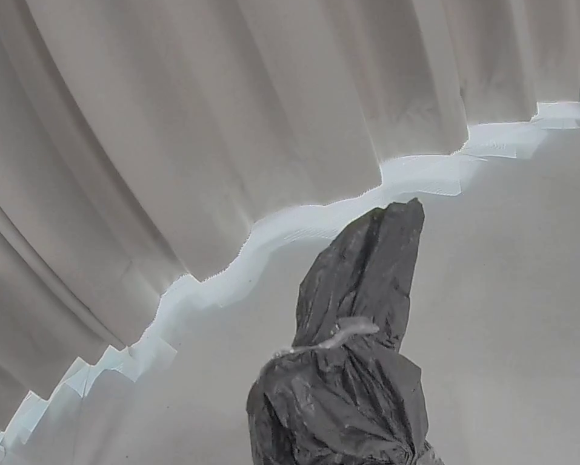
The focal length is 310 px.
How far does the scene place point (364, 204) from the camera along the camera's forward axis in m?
0.521

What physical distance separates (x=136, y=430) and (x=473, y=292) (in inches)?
16.58

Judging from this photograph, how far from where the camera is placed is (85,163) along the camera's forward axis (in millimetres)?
409

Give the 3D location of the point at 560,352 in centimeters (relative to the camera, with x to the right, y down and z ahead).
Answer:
(21.4, 8.3, 17.8)

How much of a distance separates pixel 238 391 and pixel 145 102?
35.6 cm

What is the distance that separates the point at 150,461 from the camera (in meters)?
0.272

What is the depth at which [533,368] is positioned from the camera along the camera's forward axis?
0.593 feet

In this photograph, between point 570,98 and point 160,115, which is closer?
point 160,115

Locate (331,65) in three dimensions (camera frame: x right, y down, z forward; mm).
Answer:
(44, -206, 380)

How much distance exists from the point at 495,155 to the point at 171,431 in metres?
0.649

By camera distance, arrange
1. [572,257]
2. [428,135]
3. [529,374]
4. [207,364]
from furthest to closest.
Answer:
[428,135]
[207,364]
[572,257]
[529,374]

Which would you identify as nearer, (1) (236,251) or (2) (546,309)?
(2) (546,309)

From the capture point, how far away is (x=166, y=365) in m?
0.399

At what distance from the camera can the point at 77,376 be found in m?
0.488

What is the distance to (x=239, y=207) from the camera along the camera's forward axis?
0.506 meters

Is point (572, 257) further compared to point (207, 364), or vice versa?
point (207, 364)

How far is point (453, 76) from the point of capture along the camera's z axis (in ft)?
1.332

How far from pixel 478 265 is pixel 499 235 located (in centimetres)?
6.1

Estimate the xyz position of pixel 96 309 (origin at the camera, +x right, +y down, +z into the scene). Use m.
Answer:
(-0.264, 0.087, 0.390)

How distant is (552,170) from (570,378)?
37.5 centimetres

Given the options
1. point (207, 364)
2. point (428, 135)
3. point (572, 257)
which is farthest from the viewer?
point (428, 135)

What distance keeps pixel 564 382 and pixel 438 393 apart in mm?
102

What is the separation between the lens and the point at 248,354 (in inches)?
13.53
